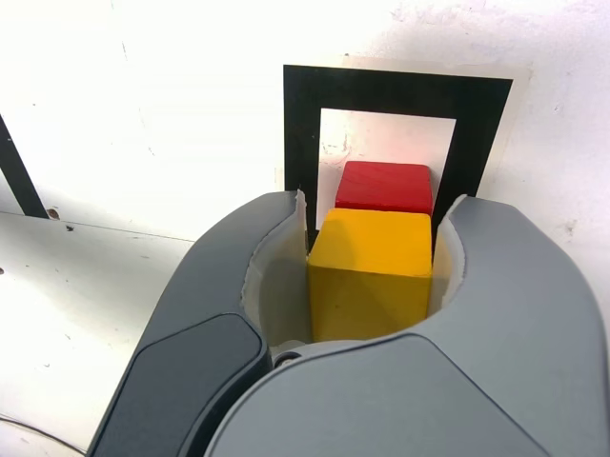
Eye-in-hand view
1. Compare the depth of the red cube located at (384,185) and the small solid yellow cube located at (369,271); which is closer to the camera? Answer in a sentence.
Of the small solid yellow cube located at (369,271) and the red cube located at (384,185), the one nearer the lens is the small solid yellow cube.
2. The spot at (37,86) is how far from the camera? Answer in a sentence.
The camera is separated from the spot at (37,86) by 0.199 meters.
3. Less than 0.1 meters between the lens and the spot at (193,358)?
Yes.
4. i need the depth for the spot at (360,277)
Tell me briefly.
The scene depth at the spot at (360,277) is 0.117 meters.
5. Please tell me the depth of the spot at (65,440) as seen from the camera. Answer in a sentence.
From the viewpoint of this photo, the spot at (65,440) is 0.497 meters away.
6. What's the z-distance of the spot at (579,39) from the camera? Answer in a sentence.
The camera is separated from the spot at (579,39) by 0.139 meters.
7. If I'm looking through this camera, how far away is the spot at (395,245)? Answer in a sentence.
The image puts the spot at (395,245) at a depth of 0.126 meters.
